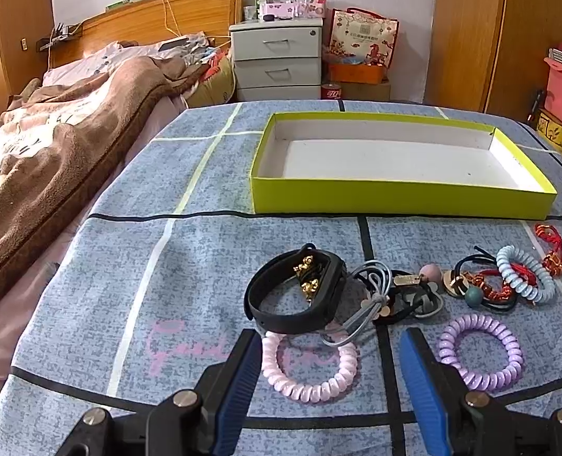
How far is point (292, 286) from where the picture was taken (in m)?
0.205

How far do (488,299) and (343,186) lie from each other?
5.21 inches

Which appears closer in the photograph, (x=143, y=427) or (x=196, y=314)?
(x=143, y=427)

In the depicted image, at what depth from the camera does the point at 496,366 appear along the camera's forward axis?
0.464 ft

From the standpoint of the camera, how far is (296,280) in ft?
0.683

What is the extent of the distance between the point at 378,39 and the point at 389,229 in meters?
1.581

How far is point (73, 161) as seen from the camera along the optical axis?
1.751 ft

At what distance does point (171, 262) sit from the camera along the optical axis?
0.742ft

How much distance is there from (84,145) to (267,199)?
0.566 metres

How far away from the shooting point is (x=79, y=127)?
691 mm

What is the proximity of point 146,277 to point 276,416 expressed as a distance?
0.437 feet

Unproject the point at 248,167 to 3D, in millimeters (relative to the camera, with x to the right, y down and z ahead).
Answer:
(-34, -62, 327)

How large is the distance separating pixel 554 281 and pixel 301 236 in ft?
0.674

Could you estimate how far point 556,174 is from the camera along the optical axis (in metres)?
0.298

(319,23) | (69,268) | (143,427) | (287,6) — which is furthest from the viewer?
(287,6)

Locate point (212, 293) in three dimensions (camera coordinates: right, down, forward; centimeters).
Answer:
(-4.5, 4.2, 20.6)

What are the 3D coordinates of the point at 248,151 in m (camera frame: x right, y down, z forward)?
(-0.037, -0.086, 0.354)

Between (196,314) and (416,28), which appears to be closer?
(196,314)

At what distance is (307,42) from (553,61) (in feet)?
3.180

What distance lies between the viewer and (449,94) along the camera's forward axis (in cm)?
125.7

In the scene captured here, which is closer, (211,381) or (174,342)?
(211,381)

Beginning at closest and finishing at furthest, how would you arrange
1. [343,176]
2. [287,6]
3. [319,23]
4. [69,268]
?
[69,268] → [343,176] → [319,23] → [287,6]

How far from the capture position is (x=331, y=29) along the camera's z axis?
4.676 ft
